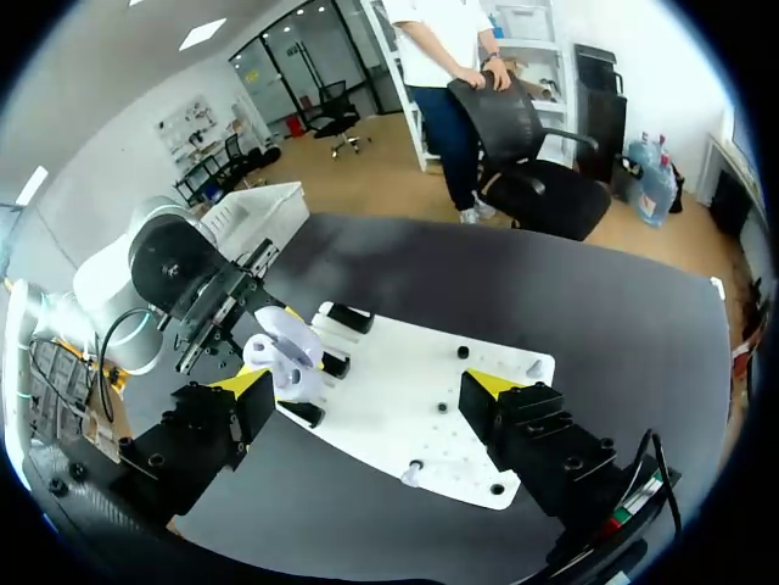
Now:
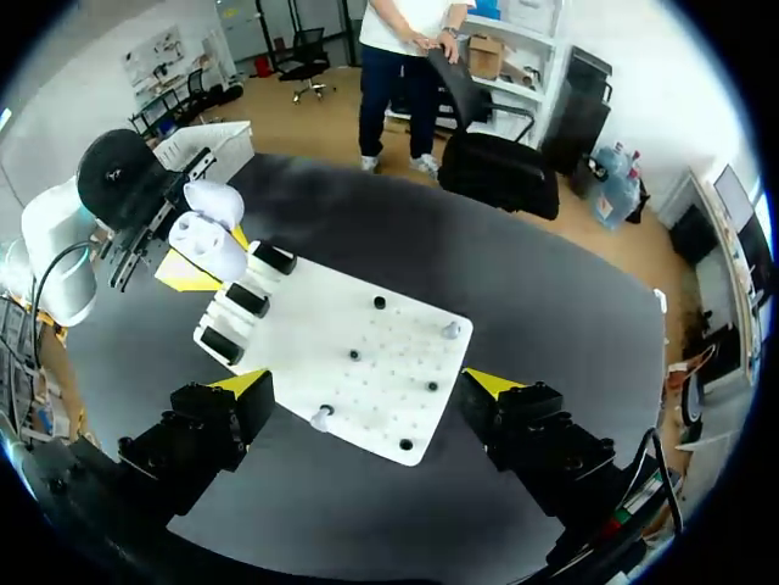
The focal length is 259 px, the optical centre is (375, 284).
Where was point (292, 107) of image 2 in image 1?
[333, 163]
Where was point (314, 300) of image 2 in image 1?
[396, 357]
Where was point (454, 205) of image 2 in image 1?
[516, 240]
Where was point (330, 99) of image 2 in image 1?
[367, 150]
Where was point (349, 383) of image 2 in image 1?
[438, 436]
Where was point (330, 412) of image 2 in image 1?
[420, 467]
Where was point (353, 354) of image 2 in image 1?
[441, 406]
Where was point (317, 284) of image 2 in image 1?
[397, 340]
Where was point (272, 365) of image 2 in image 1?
[356, 424]
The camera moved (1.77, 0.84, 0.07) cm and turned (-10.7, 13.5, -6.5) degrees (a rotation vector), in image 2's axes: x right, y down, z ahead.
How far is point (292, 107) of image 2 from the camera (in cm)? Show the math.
Same point in image 1: (333, 163)
Lens distortion: too large to triangulate
Depth ≈ 214.3 cm
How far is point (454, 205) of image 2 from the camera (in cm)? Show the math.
Same point in image 1: (516, 240)
Lens distortion: too large to triangulate
Depth ≈ 34.0 cm
